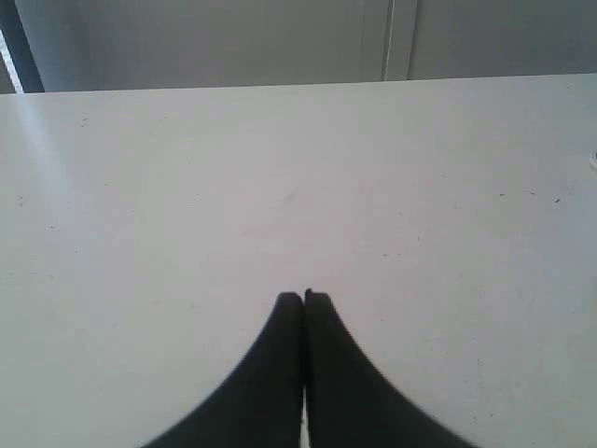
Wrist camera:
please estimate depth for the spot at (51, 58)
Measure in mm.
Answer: 883
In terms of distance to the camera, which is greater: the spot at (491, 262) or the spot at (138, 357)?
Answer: spot at (491, 262)
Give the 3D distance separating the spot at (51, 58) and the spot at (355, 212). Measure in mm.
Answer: 748
